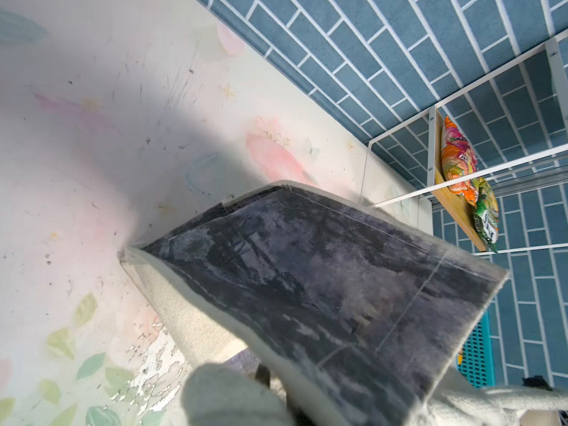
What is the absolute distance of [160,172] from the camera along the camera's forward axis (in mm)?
319

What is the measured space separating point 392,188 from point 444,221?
0.281m

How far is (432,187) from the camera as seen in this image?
1.493 ft

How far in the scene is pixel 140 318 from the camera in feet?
0.879

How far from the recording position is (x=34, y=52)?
26.6 cm

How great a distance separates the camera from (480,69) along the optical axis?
497 millimetres

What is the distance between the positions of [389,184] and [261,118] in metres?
0.461

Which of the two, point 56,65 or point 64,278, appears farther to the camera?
point 56,65

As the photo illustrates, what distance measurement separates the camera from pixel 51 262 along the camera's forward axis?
0.232 metres

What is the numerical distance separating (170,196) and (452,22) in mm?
525

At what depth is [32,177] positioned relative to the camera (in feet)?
0.786

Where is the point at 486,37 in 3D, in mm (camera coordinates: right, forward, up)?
(349, 447, 280)

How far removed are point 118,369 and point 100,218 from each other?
158mm

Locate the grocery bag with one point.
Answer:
[313,276]

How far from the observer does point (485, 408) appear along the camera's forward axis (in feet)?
0.758

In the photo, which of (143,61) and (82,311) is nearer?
(82,311)

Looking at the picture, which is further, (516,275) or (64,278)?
(516,275)

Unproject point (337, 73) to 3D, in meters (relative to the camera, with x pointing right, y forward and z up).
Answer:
(0.113, 0.532, 0.274)
